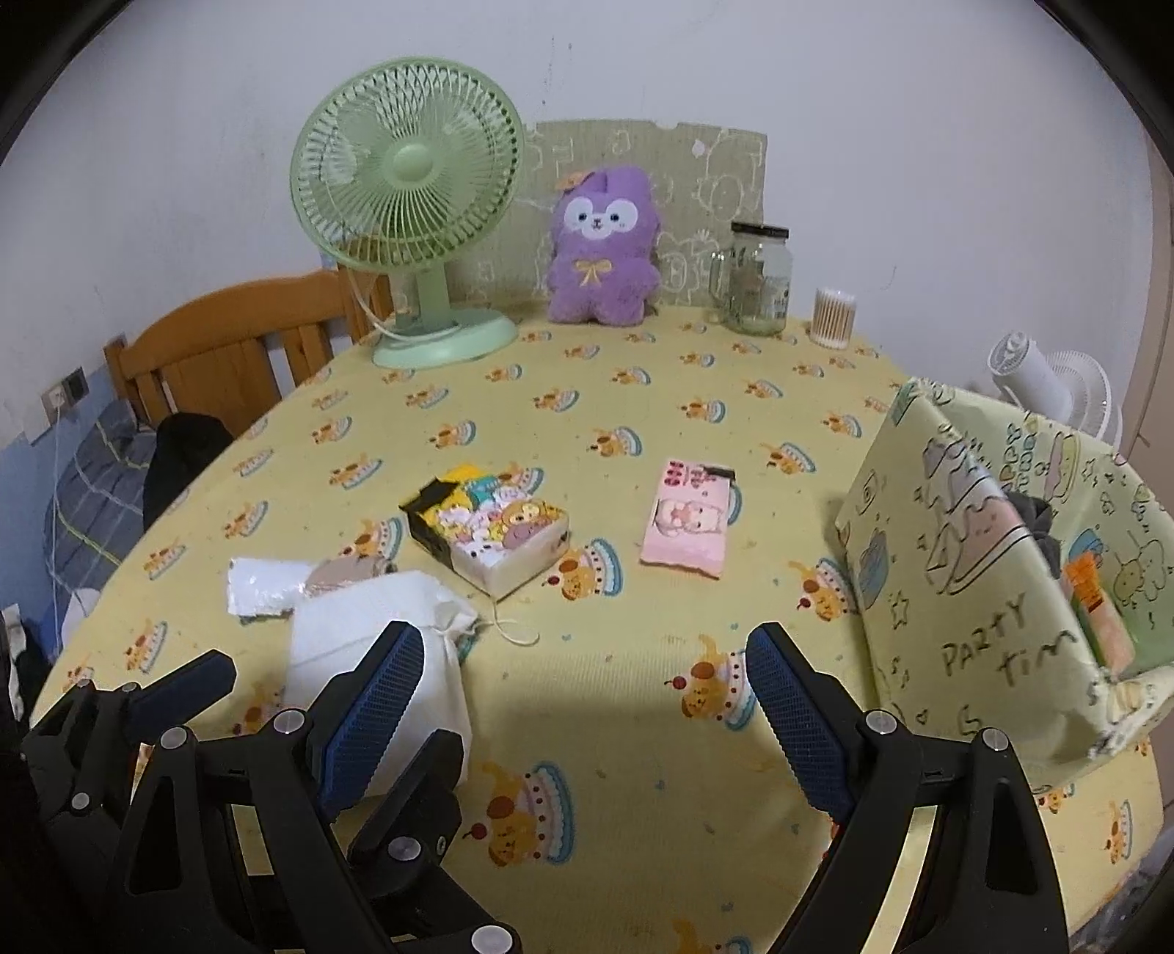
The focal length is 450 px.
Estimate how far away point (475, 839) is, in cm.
11.5
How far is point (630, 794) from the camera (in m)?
0.129
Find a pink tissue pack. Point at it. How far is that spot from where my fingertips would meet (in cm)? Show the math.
Where the fingertips would meet: pixel (587, 630), depth: about 12.9 cm
Pink tissue pack: pixel (687, 522), depth: about 22.2 cm
Forward = object depth - fingertip depth = 22.2 - 12.9 = 9.3 cm
Right of the fingertips: about 5.0 cm
Down from the fingertips: about -2.8 cm
Total distance = sqrt(forward^2 + right^2 + down^2) = sqrt(9.3^2 + 5.0^2 + (-2.8)^2) = 10.9 cm
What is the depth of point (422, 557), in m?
0.221
